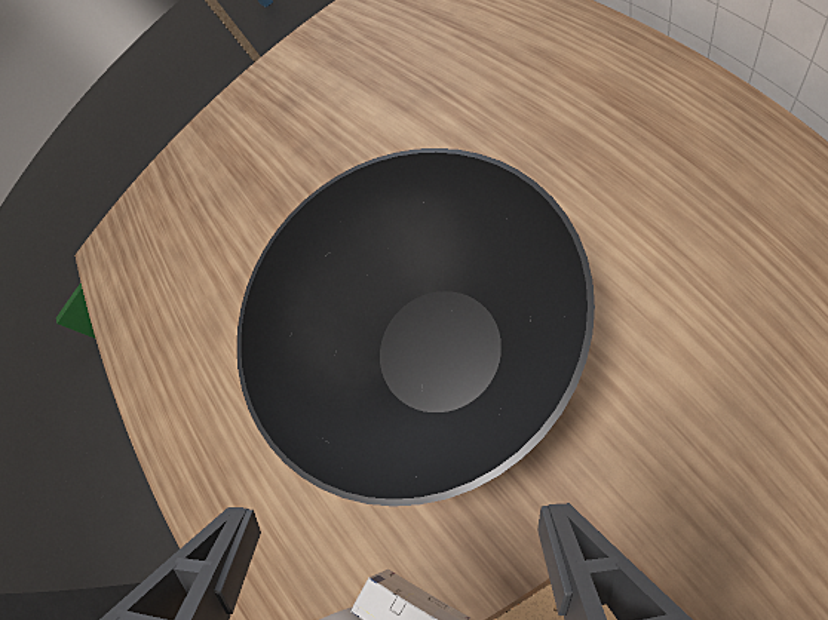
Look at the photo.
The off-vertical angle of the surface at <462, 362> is 90 deg.
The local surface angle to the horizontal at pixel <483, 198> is 65 deg.
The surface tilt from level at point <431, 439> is 47 deg.
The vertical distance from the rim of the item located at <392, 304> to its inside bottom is 9.2 cm.
